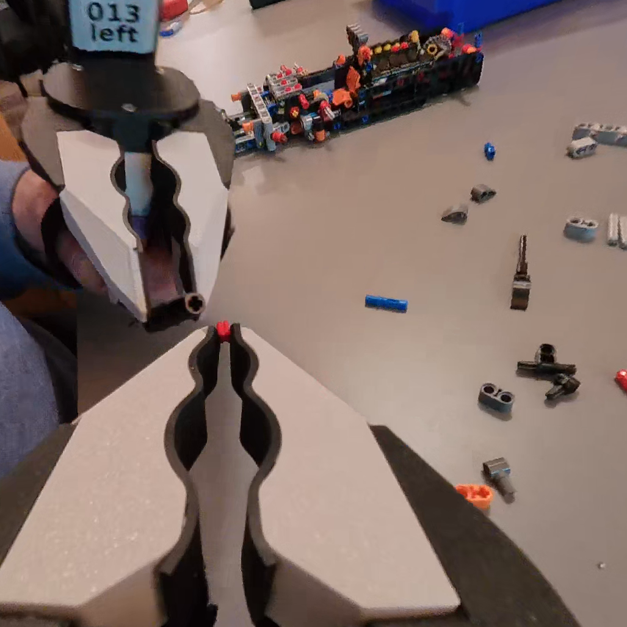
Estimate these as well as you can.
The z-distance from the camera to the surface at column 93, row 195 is 18.4 cm.
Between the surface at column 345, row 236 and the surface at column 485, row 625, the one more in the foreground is the surface at column 485, row 625.
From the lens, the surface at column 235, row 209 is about 39.7 cm away.
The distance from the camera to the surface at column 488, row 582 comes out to 6.8 cm.
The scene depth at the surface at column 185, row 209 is 19.4 cm.
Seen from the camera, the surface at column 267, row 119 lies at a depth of 43.2 cm.
